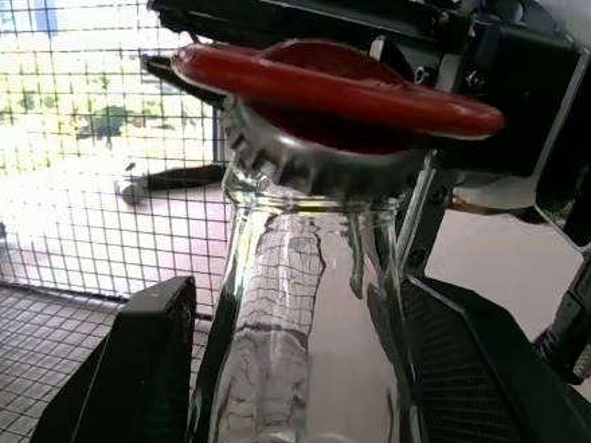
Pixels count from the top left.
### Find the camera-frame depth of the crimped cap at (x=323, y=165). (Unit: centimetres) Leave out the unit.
7.4

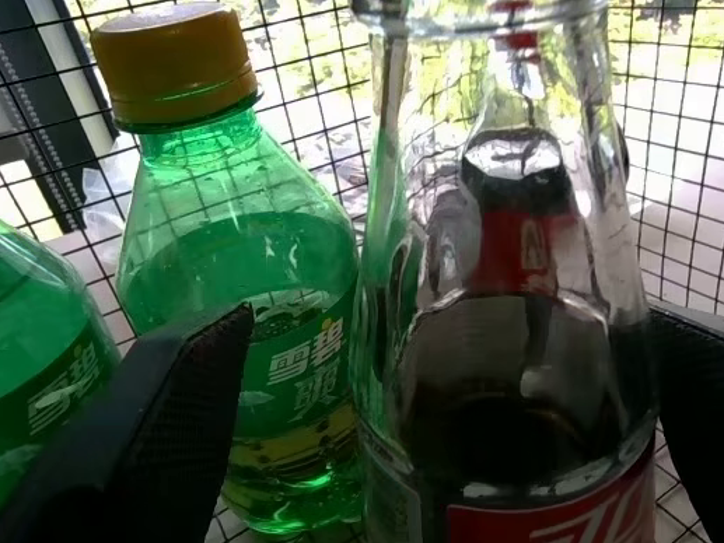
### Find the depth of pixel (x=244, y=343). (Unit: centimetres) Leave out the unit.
9.4

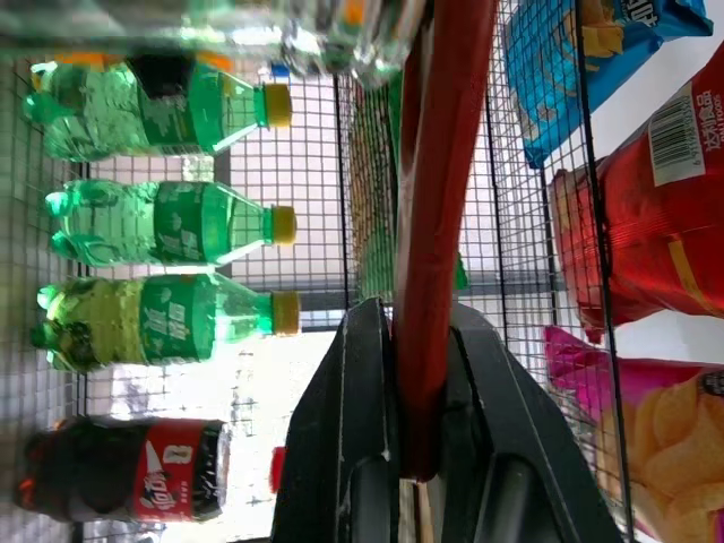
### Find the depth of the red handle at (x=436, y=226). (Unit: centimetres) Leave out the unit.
5.9

